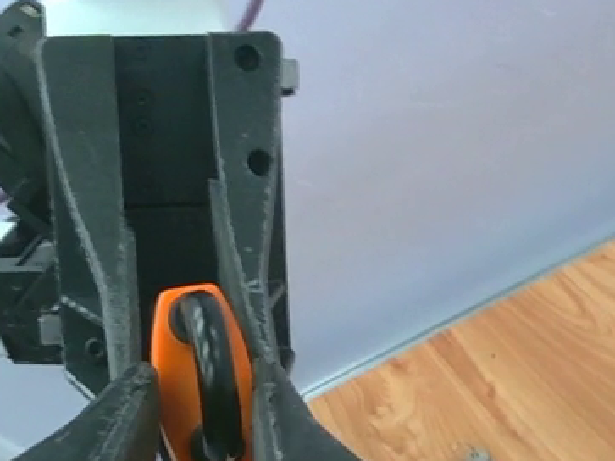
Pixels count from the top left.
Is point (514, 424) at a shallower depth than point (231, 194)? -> no
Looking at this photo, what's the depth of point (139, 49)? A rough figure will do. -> approximately 218 mm
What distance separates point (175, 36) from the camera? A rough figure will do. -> approximately 220 mm
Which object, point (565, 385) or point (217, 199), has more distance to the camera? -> point (565, 385)
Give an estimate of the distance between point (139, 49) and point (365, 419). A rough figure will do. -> approximately 532 mm
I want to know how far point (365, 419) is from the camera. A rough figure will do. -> approximately 685 mm
